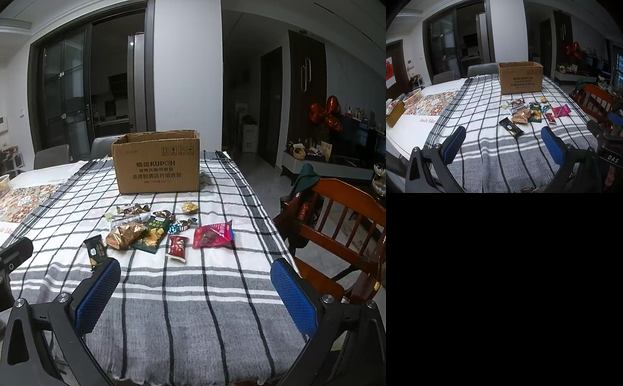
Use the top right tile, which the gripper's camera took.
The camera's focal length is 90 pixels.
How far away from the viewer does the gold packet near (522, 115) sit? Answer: Approx. 30.5 centimeters.
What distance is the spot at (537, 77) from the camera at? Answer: Approx. 45.0 centimeters.
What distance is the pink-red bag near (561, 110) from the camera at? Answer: Approx. 31.8 centimeters.
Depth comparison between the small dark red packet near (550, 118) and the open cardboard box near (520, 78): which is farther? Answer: The open cardboard box.
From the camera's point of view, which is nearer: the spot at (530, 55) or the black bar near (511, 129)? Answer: The black bar near (511, 129).
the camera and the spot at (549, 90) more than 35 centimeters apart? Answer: Yes.
